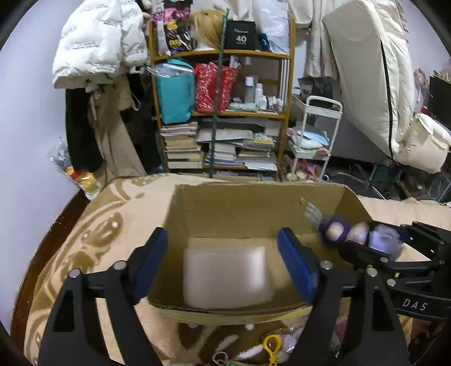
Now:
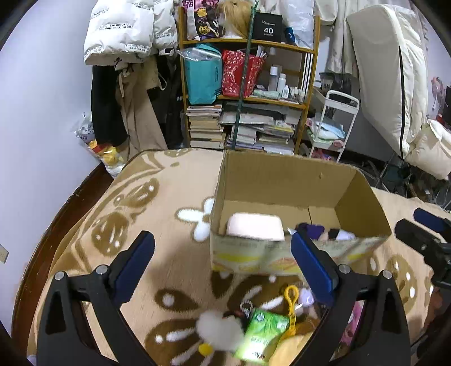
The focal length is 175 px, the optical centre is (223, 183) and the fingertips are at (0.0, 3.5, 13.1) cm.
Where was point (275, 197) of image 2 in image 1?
[248, 230]
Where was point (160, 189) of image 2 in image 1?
[124, 225]
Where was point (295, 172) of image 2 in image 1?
[270, 199]
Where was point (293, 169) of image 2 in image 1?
[267, 196]
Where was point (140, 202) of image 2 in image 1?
[105, 240]
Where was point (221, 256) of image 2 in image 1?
[179, 314]
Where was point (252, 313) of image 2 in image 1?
[227, 364]
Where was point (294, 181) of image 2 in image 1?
[270, 210]
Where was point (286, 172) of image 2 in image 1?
[259, 200]
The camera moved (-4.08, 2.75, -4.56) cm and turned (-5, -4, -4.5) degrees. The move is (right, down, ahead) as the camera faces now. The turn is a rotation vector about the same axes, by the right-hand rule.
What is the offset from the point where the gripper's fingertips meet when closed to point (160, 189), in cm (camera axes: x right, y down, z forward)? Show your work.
In image 1: (124, 225)
Lens distortion: too large to triangulate
Depth ≈ 34.9 cm
Right of the camera ≈ -13.1 cm
Down from the camera ≈ 1.1 cm
From the fingertips = (right, down, depth) - fingertips = (-13.1, 1.1, 34.9) - (0.0, 3.5, 13.1) = (-13.1, -2.4, 21.8) cm
Would the fingertips close on that exact spot? no
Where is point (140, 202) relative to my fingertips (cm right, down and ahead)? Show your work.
In image 1: (105, 240)
Lens distortion: too large to triangulate
Depth ≈ 32.2 cm
Right of the camera ≈ -16.6 cm
Down from the camera ≈ 3.8 cm
From the fingertips = (right, down, depth) - fingertips = (-16.6, 3.8, 32.2) - (0.0, 3.5, 13.1) = (-16.6, 0.3, 19.1) cm
Would the fingertips close on that exact spot? no
